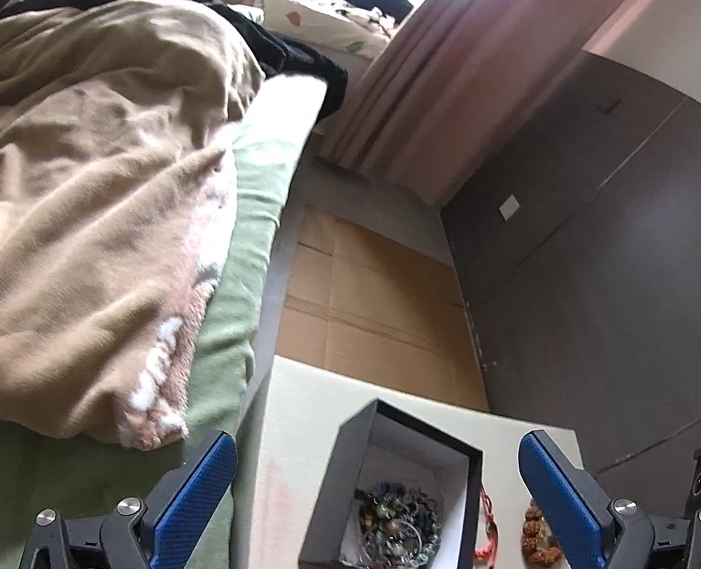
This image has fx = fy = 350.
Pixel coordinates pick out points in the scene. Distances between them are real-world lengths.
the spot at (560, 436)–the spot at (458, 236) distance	1.240 metres
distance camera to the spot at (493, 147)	1.422 metres
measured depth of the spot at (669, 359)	0.516 metres
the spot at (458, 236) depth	1.523 metres
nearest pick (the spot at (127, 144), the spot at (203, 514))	The spot at (203, 514)
